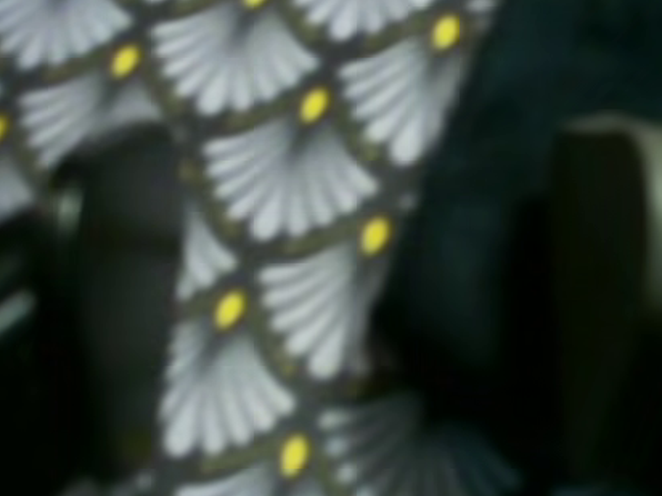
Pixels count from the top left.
<question>What's the spatial distance between pixel column 360, row 132 and pixel column 66, row 82? I need it in cm.</question>
<answer>around 5.9cm</answer>
<question>Compute the depth of pixel column 603, row 374 in camera coordinates. I need it in cm.</question>
<answer>around 9.2cm</answer>
<question>Which has more distance from the camera: pixel column 513, row 469 or pixel column 66, row 82?</question>
<answer>pixel column 66, row 82</answer>
<question>What's the distance from my viewpoint to pixel column 273, row 392? I need it in cm.</question>
<answer>around 15.0cm</answer>
<question>Estimate how far from the lens pixel column 360, row 132 is. I need it in cm.</question>
<answer>around 15.8cm</answer>
<question>Straight-line distance, pixel column 513, row 469 to pixel column 603, row 374? I need it in cm.</question>
<answer>around 5.4cm</answer>
<question>Under 30cm from the camera, pixel column 436, row 105? Yes or no?</question>
<answer>yes</answer>
